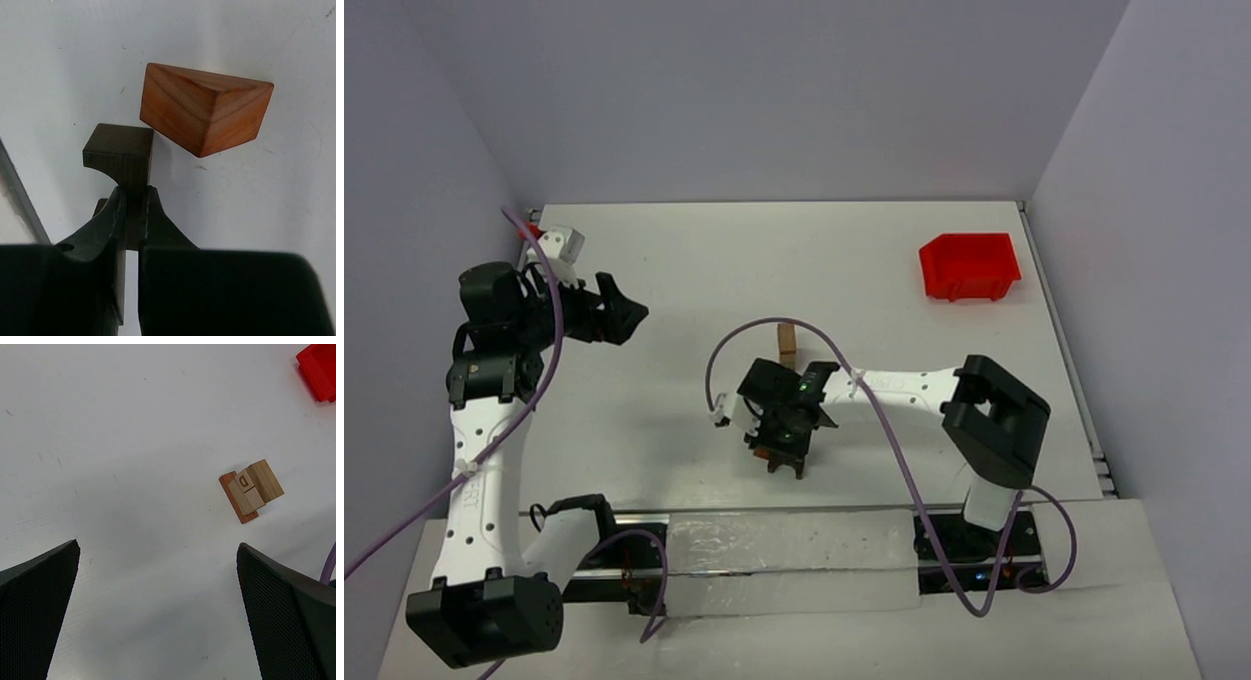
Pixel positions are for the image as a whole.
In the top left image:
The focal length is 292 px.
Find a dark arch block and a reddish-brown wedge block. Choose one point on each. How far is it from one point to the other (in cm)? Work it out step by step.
Dark arch block: at (119, 152), depth ≈ 12.9 cm
Reddish-brown wedge block: at (205, 109), depth ≈ 11.3 cm
Difference in the image plane ≈ 3.9 cm
Depth difference = 12.9 − 11.3 = 1.6 cm
Straight-line distance = √(difference in the image plane² + depth difference²) = √(3.9² + 1.6²) = 4.2 cm
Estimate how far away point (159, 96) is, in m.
0.132
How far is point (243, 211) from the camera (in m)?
0.170
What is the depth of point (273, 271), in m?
0.032
